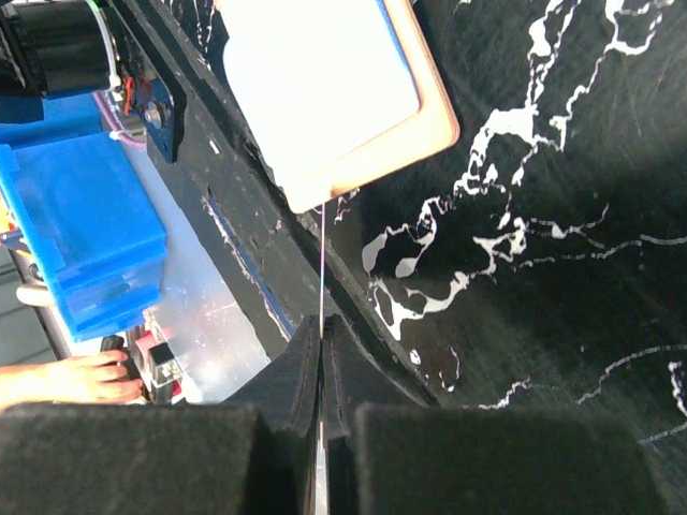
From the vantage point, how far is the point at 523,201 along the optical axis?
0.131m

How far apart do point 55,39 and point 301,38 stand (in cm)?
23.7

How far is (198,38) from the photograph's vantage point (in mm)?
247

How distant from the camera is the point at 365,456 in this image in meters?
0.034

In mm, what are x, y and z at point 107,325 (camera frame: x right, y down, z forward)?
(-282, 82, 545)

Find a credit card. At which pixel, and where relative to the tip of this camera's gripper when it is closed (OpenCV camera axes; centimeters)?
(321,268), offset (-0.5, -1.5, 9.4)

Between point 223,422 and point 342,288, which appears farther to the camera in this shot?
point 342,288

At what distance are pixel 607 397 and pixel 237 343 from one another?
31.0cm

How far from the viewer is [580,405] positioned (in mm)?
142

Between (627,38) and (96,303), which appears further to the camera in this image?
(96,303)

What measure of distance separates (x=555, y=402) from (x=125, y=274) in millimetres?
416

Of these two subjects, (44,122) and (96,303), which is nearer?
(44,122)

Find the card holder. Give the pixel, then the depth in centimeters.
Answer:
(334, 97), 16.1 centimeters

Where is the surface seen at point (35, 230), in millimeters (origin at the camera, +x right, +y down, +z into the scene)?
(-264, -24, 389)

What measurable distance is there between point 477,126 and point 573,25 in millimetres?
35

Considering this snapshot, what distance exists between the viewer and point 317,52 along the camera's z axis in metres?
0.157

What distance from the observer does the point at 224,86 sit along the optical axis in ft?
0.800

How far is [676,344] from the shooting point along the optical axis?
113 millimetres

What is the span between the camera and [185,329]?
55.3 cm
